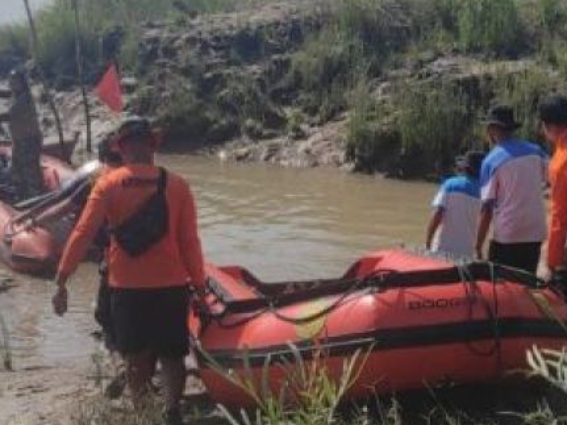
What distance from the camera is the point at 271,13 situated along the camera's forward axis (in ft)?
57.3

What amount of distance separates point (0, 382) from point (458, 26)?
359 inches

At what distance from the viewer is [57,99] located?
1840 centimetres

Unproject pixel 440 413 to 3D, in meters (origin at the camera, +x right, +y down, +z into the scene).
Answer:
(0.80, 1.02, 6.24)

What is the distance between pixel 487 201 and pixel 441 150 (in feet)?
22.9

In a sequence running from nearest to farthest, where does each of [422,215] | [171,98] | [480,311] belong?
[480,311] < [422,215] < [171,98]

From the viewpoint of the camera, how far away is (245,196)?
13.5 m

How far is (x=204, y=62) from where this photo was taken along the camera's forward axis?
1693cm

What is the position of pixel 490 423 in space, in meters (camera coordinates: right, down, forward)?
(1.01, 1.02, 5.97)

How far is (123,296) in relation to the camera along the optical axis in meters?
6.18

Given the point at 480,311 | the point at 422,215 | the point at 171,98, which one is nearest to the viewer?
the point at 480,311

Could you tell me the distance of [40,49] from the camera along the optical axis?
744 inches

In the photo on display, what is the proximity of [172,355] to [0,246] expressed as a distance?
16.3 ft

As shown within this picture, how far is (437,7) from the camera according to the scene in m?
15.8

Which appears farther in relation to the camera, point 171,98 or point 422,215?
point 171,98

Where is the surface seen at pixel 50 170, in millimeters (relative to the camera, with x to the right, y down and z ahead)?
(-2298, -424, 12316)

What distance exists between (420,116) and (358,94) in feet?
3.77

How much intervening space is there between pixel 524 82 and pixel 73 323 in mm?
6262

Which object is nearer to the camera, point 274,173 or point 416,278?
point 416,278

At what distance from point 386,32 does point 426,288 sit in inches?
400

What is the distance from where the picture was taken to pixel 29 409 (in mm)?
7053

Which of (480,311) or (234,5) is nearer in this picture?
(480,311)

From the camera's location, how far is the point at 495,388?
6214mm
